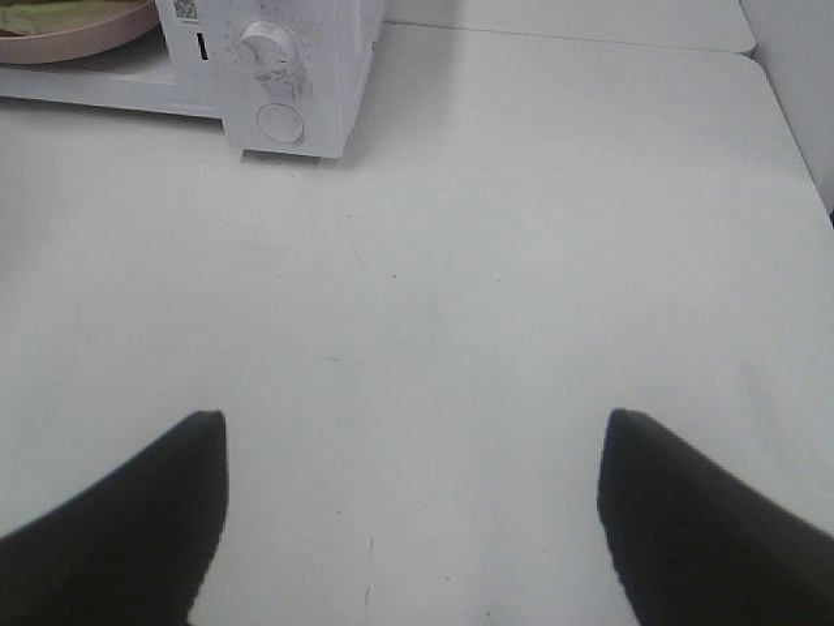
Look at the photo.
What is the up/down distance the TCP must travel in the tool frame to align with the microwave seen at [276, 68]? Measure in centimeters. Up 5.3 cm
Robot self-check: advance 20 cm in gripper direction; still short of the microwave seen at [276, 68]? Yes
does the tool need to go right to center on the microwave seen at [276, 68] No
